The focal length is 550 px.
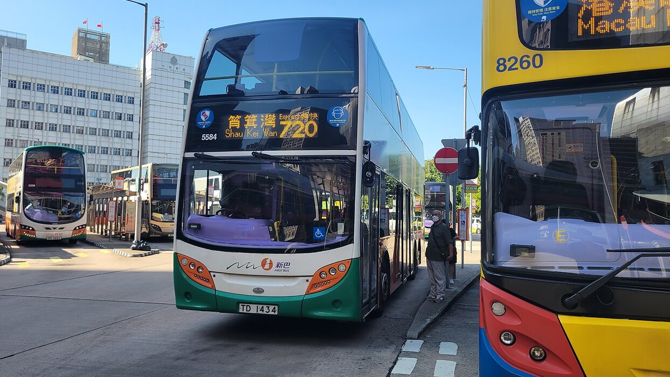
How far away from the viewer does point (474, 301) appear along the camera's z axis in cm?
1087

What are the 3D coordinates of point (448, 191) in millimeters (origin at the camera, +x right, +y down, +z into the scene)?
(2442, 58, 11877)

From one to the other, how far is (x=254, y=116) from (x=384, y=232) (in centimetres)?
295

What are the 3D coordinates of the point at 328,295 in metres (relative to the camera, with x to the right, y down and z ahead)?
(-0.08, 1.26, 6.49)

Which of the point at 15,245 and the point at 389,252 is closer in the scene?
the point at 389,252

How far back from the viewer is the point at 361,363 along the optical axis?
19.8 ft

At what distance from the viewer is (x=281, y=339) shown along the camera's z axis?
7169mm

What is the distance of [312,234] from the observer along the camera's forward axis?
21.8ft

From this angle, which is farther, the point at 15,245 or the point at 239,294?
the point at 15,245

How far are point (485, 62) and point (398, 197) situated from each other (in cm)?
652

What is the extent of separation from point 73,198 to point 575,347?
81.1ft

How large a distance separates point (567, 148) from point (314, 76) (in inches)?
155

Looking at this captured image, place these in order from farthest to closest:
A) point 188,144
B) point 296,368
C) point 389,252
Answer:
point 389,252, point 188,144, point 296,368

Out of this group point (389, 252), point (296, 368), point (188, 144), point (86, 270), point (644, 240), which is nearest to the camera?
point (644, 240)

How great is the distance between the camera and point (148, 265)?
1771cm

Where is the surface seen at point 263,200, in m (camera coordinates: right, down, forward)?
(-0.90, 0.15, 6.90)

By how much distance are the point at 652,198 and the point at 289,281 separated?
13.7 ft

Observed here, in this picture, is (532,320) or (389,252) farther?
(389,252)

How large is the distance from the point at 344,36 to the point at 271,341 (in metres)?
4.04

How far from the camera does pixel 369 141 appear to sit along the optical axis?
7.21 m

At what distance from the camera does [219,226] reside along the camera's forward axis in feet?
22.7

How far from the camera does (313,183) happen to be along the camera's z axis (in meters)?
6.74

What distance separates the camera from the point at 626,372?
10.7ft
